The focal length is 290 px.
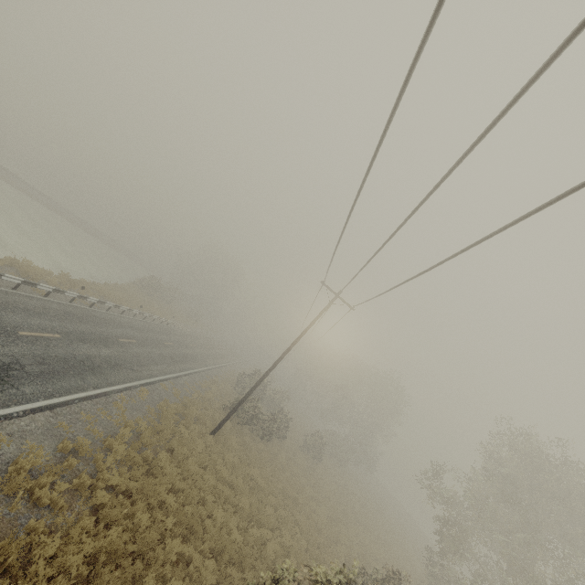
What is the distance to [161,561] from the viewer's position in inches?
324

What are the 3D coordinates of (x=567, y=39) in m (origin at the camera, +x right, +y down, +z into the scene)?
(2.73, -2.51, 2.91)

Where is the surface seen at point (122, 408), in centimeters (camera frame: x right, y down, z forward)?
(-774, 527, 1334)

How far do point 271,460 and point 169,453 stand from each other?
11.1 metres

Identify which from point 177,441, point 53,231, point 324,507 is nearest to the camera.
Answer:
point 177,441

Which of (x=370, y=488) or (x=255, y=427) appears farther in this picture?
(x=370, y=488)

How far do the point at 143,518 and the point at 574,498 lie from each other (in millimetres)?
23662

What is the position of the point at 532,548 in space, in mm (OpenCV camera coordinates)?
(12253, 13094, 14938)

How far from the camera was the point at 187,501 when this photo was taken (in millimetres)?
11414

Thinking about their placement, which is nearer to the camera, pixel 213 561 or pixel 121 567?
pixel 121 567

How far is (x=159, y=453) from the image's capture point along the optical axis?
11.8m

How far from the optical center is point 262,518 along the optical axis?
13641 mm

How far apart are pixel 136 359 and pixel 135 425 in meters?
6.57

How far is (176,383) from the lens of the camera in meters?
21.2

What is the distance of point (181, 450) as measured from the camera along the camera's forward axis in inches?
530

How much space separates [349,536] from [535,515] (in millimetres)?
11031

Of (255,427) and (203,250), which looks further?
(203,250)

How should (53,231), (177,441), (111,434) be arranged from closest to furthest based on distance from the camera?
(111,434), (177,441), (53,231)

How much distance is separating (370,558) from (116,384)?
2007 cm

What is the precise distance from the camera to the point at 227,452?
17.1 metres
